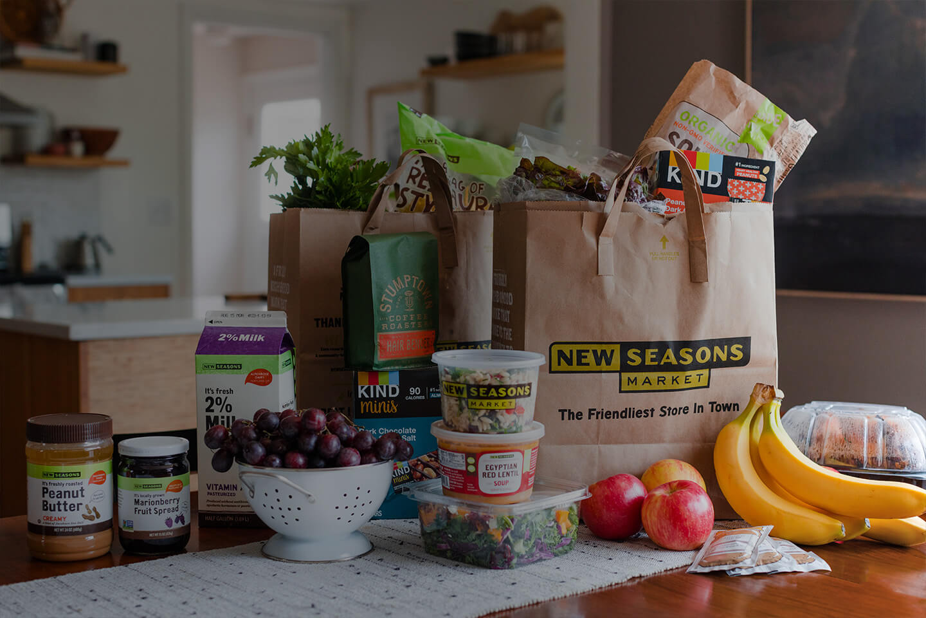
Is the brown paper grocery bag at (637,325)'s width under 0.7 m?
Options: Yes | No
Yes
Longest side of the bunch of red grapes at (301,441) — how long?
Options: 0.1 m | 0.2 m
0.2 m
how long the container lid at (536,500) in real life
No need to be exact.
0.2 m
